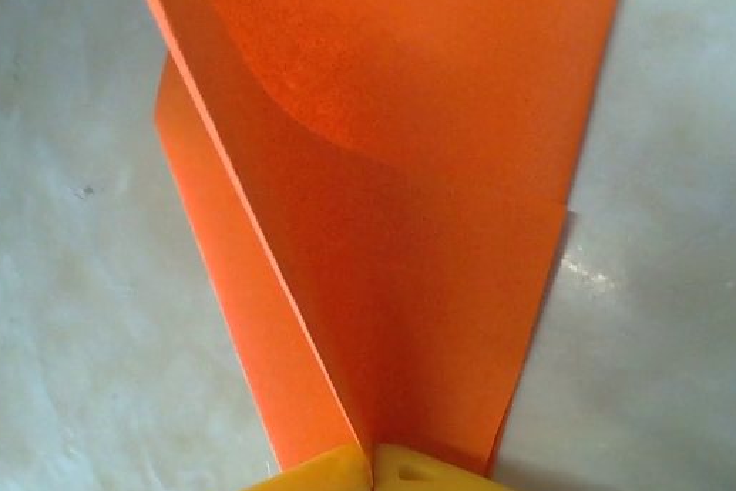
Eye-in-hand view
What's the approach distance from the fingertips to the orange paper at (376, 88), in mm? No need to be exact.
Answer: 25 mm
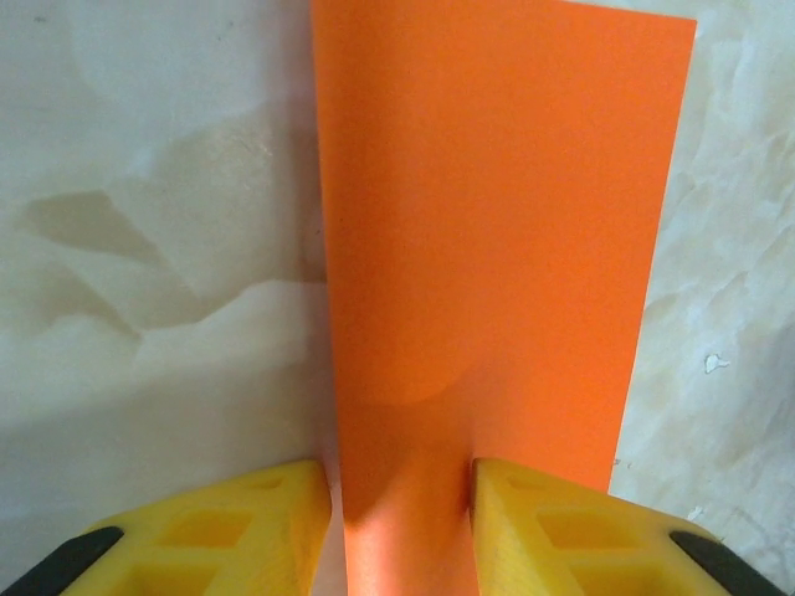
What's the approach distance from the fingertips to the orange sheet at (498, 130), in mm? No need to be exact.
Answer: 19 mm
